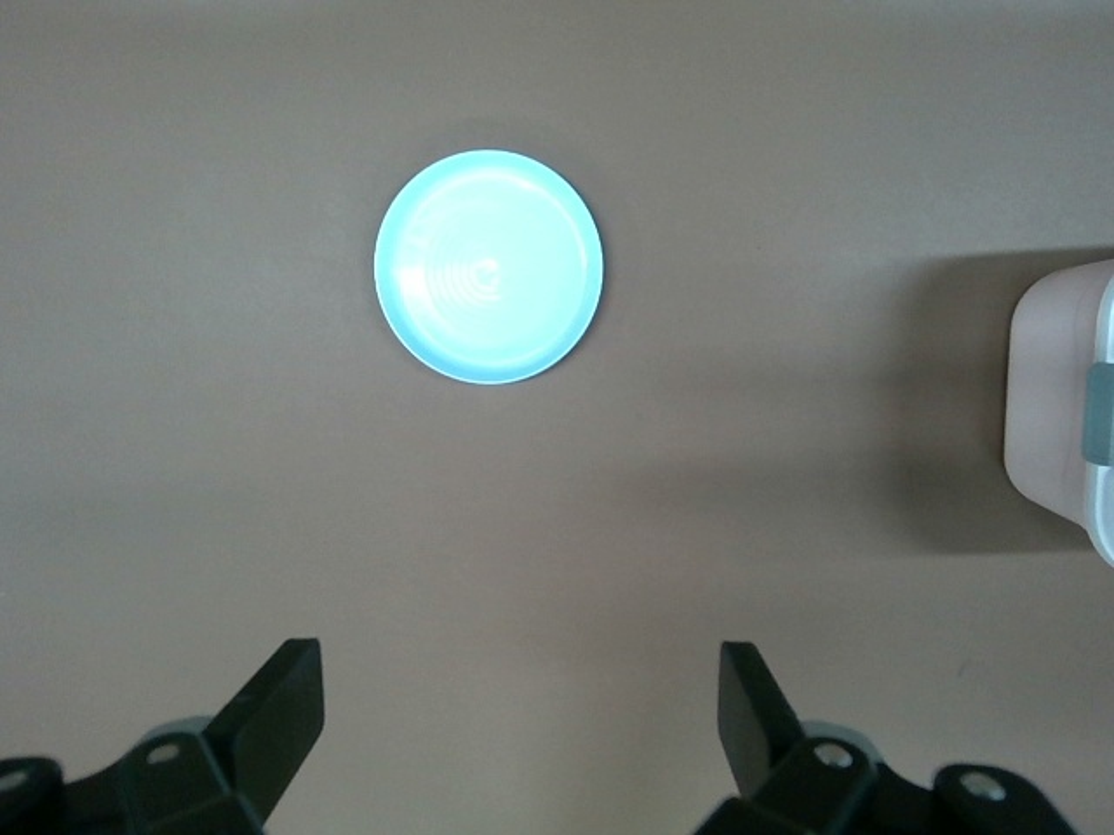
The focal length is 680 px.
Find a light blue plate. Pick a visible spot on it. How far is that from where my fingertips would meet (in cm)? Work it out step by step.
Where the fingertips would meet: at (520, 679), depth ~ 16.4 cm
Light blue plate: at (489, 253), depth ~ 55.3 cm
Forward = object depth - fingertip depth = 55.3 - 16.4 = 38.9 cm
Right of the fingertips ~ -4.9 cm
Down from the fingertips ~ -20.3 cm
Straight-line distance = sqrt(forward**2 + right**2 + down**2) = sqrt(38.9**2 + (-4.9)**2 + (-20.3)**2) = 44.2 cm
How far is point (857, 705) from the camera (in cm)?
61.2
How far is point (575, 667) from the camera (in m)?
0.612
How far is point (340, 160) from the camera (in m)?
0.550
